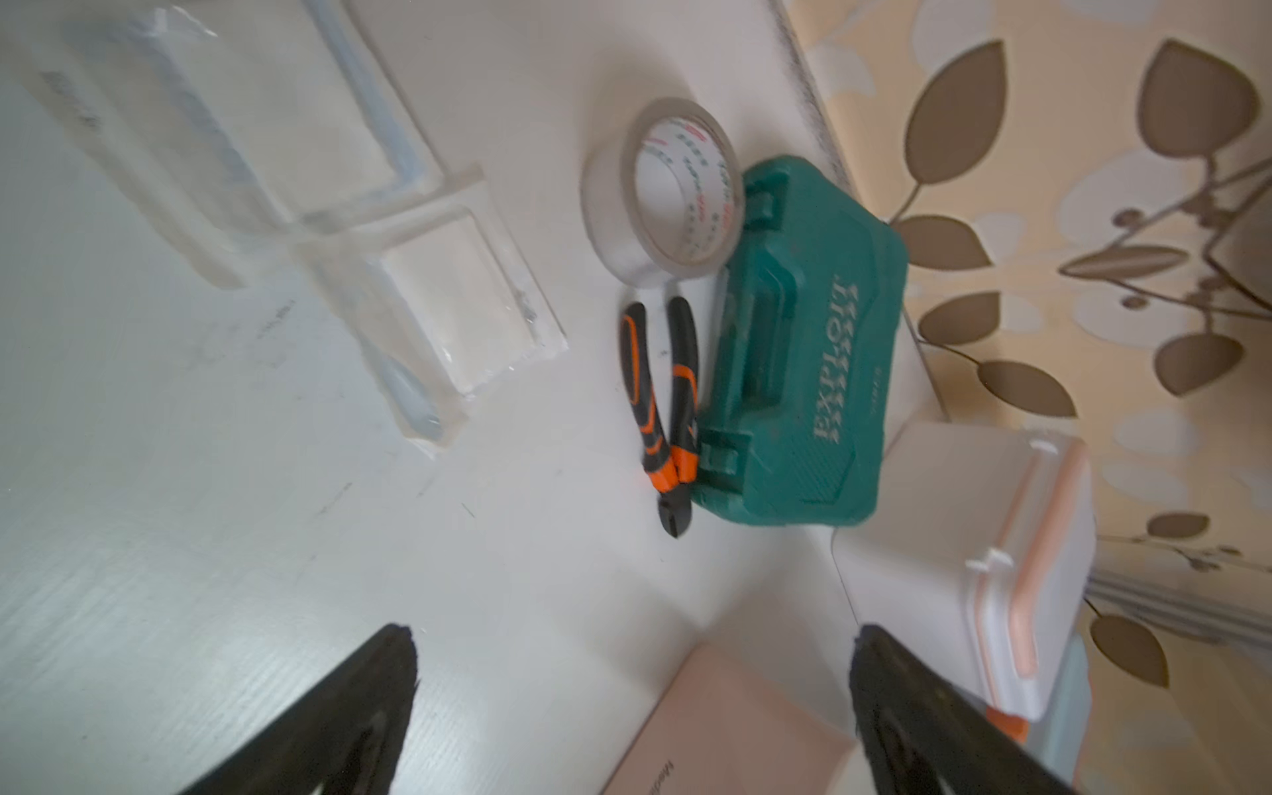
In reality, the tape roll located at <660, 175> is 104 millimeters wide.
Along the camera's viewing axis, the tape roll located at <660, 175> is 306 millimeters out.
